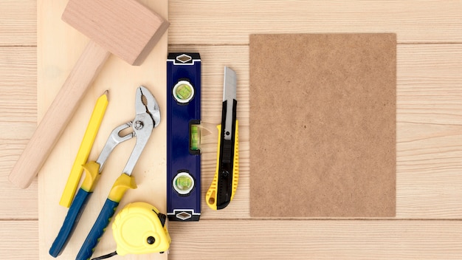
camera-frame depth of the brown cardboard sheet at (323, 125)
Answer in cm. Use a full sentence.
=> The brown cardboard sheet at (323, 125) lies at roughly 84.2 centimeters from the camera.
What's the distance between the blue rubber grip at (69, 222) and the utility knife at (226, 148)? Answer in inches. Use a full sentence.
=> The estimated distance from the utility knife at (226, 148) to the blue rubber grip at (69, 222) is 9.3 inches.
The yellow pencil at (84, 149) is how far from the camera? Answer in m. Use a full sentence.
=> The depth of the yellow pencil at (84, 149) is 0.817 meters.
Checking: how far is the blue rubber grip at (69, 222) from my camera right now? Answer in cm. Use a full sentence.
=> The camera sees the blue rubber grip at (69, 222) at a depth of 80.2 centimeters.
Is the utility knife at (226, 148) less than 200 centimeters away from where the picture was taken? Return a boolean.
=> True
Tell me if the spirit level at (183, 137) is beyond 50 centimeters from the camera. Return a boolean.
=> True
